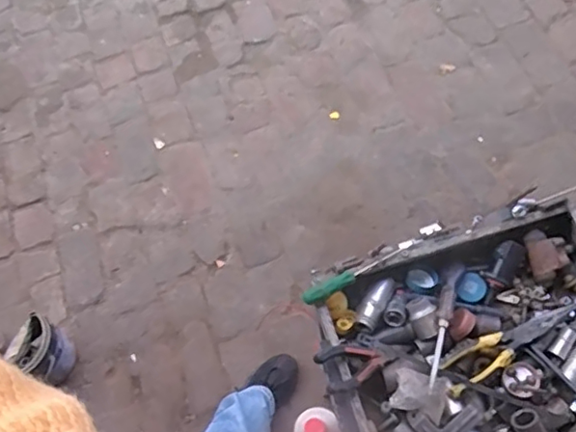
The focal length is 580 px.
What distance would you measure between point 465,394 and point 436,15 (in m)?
1.476

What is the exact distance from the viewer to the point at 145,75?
1.833 meters

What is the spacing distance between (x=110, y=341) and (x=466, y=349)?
1.029m

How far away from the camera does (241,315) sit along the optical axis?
1470 millimetres

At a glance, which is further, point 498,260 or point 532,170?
point 532,170

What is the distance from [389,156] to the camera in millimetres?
1653

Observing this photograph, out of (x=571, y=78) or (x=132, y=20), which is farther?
(x=132, y=20)

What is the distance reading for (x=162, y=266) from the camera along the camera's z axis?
154.1 cm

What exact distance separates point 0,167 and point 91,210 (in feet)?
0.987

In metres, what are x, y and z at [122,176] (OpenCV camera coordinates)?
(-0.472, -0.110, 1.637)

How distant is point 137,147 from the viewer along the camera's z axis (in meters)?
1.691

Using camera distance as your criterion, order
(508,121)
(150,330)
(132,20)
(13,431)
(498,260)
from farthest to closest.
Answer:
(132,20), (508,121), (150,330), (498,260), (13,431)

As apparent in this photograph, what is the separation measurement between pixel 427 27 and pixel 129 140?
3.198 ft

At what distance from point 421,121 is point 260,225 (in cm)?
54.2

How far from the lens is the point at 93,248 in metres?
1.563

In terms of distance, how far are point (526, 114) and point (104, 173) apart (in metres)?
1.195

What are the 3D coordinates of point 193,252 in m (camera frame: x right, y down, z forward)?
(-0.256, 0.098, 1.556)

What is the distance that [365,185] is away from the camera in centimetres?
161.5

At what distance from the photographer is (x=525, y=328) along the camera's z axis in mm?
705

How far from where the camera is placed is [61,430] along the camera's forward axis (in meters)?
0.235

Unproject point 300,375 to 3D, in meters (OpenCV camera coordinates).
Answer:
(0.030, 0.389, 1.399)

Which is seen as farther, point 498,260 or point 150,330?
point 150,330

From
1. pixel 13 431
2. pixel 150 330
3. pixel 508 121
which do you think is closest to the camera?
pixel 13 431
